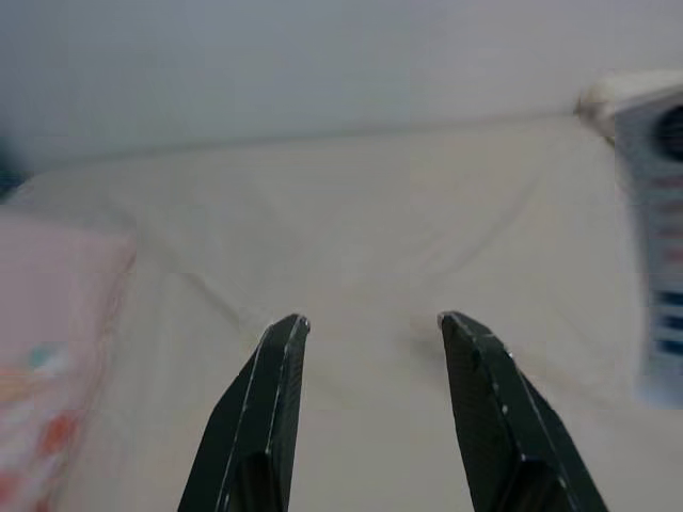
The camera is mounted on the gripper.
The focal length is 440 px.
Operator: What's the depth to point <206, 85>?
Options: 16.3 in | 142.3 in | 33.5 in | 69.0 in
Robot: 33.5 in
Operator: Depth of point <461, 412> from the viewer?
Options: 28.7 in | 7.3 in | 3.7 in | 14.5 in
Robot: 3.7 in
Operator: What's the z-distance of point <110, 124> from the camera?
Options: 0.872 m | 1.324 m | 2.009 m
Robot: 0.872 m
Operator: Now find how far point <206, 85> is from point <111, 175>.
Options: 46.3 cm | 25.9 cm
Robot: 25.9 cm
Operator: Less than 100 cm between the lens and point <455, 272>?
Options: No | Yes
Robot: Yes
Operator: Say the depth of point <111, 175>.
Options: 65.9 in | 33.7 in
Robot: 33.7 in
